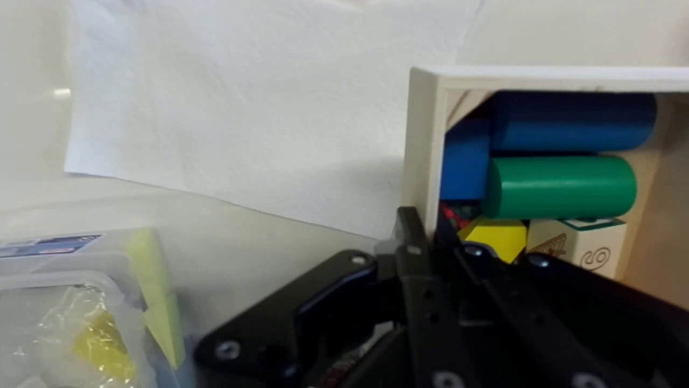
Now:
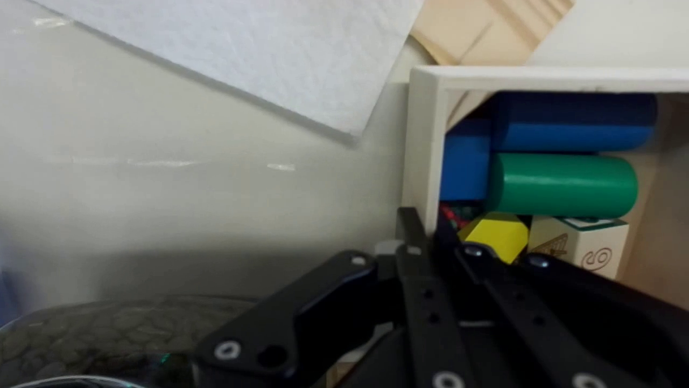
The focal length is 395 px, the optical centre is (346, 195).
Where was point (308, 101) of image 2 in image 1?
[353, 222]
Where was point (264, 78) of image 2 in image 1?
[328, 215]
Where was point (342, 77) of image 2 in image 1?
[370, 208]
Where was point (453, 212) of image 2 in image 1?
moved
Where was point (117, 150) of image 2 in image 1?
[251, 261]
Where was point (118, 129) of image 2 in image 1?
[251, 251]
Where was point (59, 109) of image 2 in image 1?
[221, 245]
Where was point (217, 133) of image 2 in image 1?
[304, 245]
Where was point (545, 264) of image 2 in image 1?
on the gripper
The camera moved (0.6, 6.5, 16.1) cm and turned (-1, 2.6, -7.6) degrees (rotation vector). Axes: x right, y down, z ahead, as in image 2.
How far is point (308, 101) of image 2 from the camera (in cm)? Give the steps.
In image 1: (353, 222)
Lens distortion: small
Without the rotation = (353, 222) rotated by (1, -2.6, 7.6) degrees = (332, 215)
Disparity in y = 215 - 101 = 114 px
Pixels from centre = 215 - 195 = 20 px
Depth = (focal length · move down - pixels from centre · move ahead) / disparity = (395 · 6.5 - 20 · 16.1) / 114 = (2567.5 - 322) / 114 = 2245.5 / 114 = 19.7 cm
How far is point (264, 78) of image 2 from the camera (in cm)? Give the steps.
In image 1: (328, 215)
Lens distortion: small
Without the rotation = (328, 215) rotated by (1, -2.6, 7.6) degrees = (308, 204)
Disparity in y = 204 - 78 = 126 px
Pixels from centre = 204 - 195 = 9 px
Depth = (focal length · move down - pixels from centre · move ahead) / disparity = (395 · 6.5 - 9 · 16.1) / 126 = (2567.5 - 144.9) / 126 = 2422.6 / 126 = 19.2 cm
